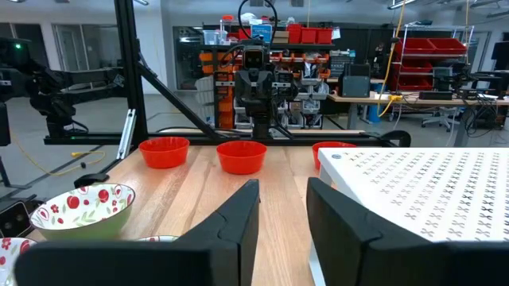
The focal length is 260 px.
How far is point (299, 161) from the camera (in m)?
0.671
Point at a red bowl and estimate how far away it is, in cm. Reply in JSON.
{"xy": [244, 149], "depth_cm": 66.9}
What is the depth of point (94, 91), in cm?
72.8
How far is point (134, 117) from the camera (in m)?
0.755
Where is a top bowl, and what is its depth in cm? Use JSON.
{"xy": [85, 214], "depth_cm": 39.5}
